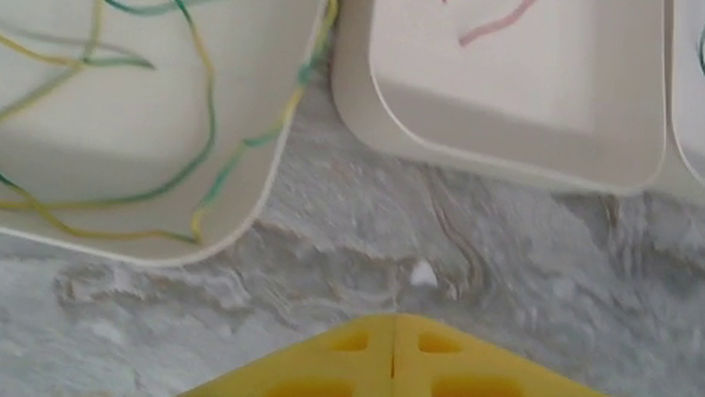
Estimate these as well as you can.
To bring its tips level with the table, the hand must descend 27cm.
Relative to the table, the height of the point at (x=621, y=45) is 4cm.
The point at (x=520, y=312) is 0cm above the table.
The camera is 36cm above the table.
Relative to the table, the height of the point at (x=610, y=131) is 3cm.
